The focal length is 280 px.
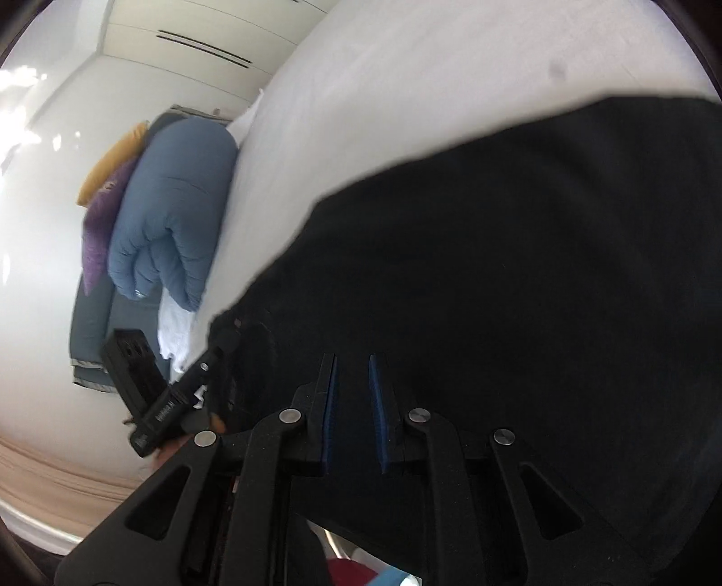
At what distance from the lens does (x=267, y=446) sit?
65mm

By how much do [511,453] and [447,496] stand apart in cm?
2.6

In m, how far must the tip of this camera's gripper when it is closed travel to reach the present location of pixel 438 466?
0.075

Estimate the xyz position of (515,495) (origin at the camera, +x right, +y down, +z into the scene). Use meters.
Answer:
(0.039, 0.049, 0.045)

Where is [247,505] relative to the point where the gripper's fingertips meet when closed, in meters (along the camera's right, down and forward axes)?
(-0.024, 0.010, -0.085)

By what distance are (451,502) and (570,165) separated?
0.175 metres

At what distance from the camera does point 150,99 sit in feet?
4.876

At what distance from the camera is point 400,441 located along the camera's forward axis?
73mm

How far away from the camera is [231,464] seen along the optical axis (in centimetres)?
6.4

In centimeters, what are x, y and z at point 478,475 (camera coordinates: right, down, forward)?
(3.8, 5.6, 6.5)

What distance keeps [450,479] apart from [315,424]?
0.144ft

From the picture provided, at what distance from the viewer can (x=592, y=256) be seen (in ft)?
0.347

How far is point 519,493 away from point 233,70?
2.882 metres

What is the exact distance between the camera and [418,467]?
66 mm

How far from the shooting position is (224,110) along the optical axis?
6.582 ft

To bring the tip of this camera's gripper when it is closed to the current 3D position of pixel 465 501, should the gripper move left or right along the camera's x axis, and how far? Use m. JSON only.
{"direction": "right", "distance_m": 0.024}

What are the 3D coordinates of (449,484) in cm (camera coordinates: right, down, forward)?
(2.3, 4.5, 5.1)

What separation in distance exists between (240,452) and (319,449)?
2.4 centimetres

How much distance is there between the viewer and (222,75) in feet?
5.869

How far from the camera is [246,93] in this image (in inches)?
80.50
